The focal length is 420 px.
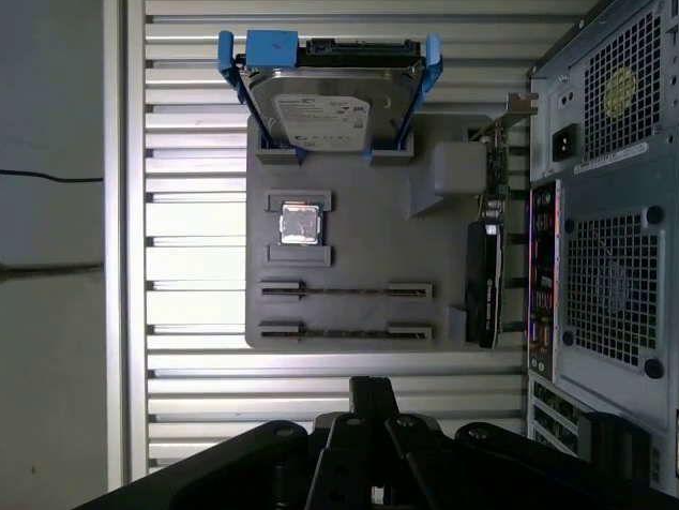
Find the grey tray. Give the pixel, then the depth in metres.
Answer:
(362,235), 0.368 metres

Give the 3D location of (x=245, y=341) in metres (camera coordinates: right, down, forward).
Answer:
(-0.083, 0.077, 0.375)

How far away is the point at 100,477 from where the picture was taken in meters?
1.164

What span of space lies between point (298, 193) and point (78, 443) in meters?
1.202

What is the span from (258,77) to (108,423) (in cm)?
32.6

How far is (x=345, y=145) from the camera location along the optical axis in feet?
1.126

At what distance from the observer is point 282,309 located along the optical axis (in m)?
0.366

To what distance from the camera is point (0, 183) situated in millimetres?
1181

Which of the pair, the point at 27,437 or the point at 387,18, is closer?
the point at 387,18

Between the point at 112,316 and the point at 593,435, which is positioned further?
the point at 112,316

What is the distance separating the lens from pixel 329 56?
0.223 metres

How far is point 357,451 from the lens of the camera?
92 millimetres

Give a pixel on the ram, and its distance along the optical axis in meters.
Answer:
(346, 290), 0.366 meters

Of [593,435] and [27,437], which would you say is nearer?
[593,435]

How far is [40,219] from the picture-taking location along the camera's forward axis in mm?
1176

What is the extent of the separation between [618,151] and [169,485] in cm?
28.4

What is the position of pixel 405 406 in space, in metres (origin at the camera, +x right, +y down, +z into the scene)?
(0.059, 0.135, 0.374)

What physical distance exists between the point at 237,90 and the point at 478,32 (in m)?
0.250

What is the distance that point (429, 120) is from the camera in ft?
1.215
